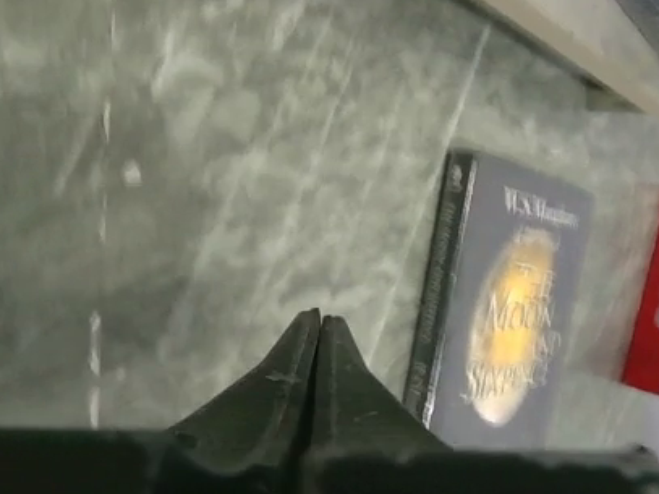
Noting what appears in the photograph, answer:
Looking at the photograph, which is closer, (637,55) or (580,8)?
(580,8)

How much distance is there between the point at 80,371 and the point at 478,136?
219mm

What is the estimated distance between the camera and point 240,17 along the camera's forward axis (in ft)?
0.672

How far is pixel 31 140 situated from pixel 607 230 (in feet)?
1.389

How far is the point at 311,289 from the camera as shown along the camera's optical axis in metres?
0.250

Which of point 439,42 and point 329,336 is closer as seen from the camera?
point 329,336

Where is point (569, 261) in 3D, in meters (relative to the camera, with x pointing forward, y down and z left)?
(0.386, 0.009, -0.148)

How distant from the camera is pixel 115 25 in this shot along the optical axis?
0.578ft

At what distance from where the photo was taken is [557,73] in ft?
1.214

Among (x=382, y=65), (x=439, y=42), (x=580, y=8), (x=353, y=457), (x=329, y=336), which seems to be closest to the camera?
(x=353, y=457)

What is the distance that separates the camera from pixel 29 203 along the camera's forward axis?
0.168 m

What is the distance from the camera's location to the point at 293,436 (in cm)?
7.9

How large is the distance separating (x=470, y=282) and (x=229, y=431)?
0.237 meters

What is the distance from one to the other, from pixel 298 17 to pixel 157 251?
0.095 m

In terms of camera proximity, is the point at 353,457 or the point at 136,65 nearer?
the point at 353,457

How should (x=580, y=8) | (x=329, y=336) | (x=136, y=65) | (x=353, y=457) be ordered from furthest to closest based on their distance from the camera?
(x=580, y=8)
(x=136, y=65)
(x=329, y=336)
(x=353, y=457)

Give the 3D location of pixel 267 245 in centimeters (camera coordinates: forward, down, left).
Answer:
(23.0, -0.1, 2.2)

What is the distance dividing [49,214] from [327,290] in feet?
0.383

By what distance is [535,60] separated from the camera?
348 millimetres

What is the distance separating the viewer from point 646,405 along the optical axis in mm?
640

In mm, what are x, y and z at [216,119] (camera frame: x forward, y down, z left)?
(206, -41, 36)

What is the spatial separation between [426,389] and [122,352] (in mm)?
156

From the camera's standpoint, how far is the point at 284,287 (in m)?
0.240
